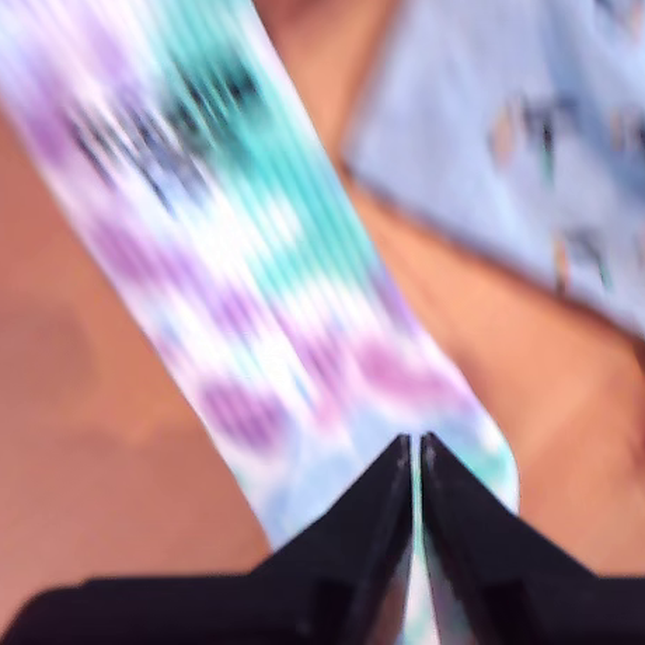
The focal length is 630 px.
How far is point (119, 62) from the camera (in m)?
0.173
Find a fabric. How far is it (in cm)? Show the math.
Location: (143, 87)
Opposite edges: (126, 305), (338, 182)
Apparent size = sqrt((338 - 126)**2 + (305 - 182)**2) = 245 px
Actual size ~ 7.3 cm
Depth = focal length * actual size / apparent size = 630 * 7.3 / 245 = 18.8 cm
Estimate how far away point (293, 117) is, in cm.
18.8
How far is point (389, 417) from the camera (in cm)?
20.3
